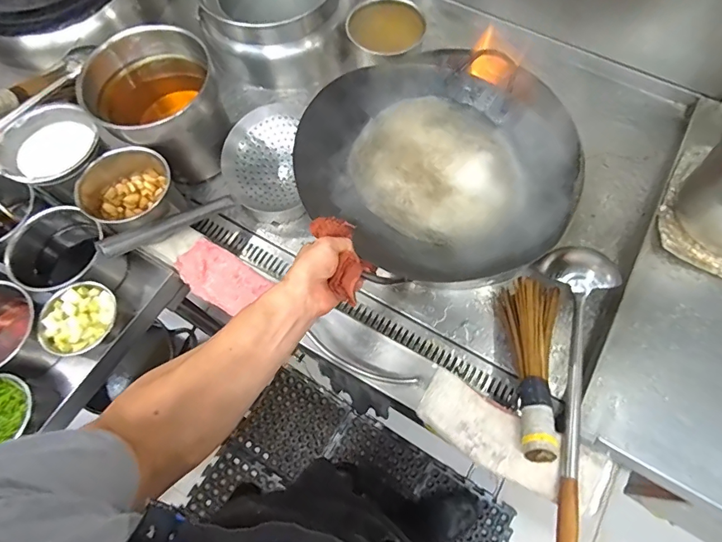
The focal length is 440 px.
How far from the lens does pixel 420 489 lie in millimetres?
1340

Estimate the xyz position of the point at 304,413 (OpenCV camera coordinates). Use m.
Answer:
(-0.185, 0.470, 1.457)

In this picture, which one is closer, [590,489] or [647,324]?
[590,489]

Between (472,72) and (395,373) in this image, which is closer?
(395,373)

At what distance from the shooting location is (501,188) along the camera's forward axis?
748 mm

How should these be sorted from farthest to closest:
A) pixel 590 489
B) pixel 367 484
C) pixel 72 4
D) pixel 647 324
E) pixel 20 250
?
1. pixel 367 484
2. pixel 72 4
3. pixel 20 250
4. pixel 647 324
5. pixel 590 489

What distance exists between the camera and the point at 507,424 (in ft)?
2.14

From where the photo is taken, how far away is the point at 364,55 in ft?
3.26

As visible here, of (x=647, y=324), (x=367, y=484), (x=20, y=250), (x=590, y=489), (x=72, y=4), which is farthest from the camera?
(x=367, y=484)

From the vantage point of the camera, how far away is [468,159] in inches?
30.25

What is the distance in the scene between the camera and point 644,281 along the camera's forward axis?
0.75 metres

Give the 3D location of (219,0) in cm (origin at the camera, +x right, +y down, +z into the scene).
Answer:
(-34.5, -66.1, 109.1)

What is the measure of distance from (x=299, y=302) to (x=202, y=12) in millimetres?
933

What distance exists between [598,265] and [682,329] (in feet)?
0.56

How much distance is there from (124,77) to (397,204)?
60.7 centimetres

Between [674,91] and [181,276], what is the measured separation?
3.692 feet

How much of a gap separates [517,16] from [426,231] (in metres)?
0.78

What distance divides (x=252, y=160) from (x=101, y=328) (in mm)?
426

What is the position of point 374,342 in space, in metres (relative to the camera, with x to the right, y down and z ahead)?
(0.025, 0.120, 0.738)

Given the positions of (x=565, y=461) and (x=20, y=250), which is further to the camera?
(x=20, y=250)

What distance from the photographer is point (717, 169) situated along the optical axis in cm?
70.7

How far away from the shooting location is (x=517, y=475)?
0.63m

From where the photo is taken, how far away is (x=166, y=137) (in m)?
0.80
